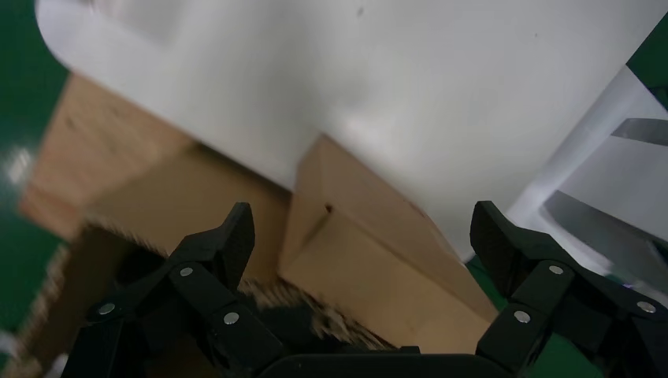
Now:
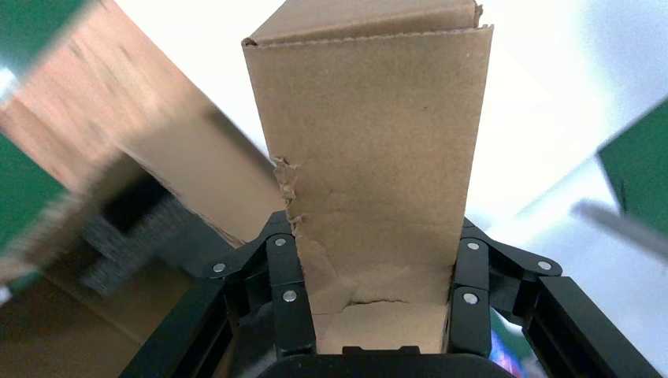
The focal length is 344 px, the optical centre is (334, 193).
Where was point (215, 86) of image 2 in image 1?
[184, 115]
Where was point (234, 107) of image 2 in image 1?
[211, 130]
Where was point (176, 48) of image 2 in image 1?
[132, 89]
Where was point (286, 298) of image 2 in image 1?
on the gripper
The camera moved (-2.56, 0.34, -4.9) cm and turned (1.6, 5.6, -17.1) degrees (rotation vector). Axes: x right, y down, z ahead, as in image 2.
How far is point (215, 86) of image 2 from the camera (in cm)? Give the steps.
Same point in image 1: (184, 115)
Lens distortion: small
Without the rotation = (184, 115) rotated by (-1.6, -5.6, 17.1) degrees = (174, 74)
Shift in x = 174 − 215 = -41 px
Pixels from centre = 174 − 334 = -160 px
Depth = (focal length × move right − pixels from centre × move ahead) ÷ shift = (344 × (-2.56) − (-160) × (-4.9)) ÷ (-41) = (-880.64 − 784) ÷ (-41) = -1664.64 ÷ (-41) = 40.6 cm
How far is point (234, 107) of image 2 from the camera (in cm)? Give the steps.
Same point in image 1: (211, 130)
Lens distortion: small
Without the rotation = (211, 130) rotated by (-1.6, -5.6, 17.1) degrees = (197, 98)
Shift in x = 197 − 234 = -37 px
Pixels from centre = 197 − 334 = -137 px
Depth = (focal length × move right − pixels from centre × move ahead) ÷ shift = (344 × (-2.56) − (-137) × (-4.9)) ÷ (-37) = (-880.64 − 671.3) ÷ (-37) = -1551.94 ÷ (-37) = 41.9 cm
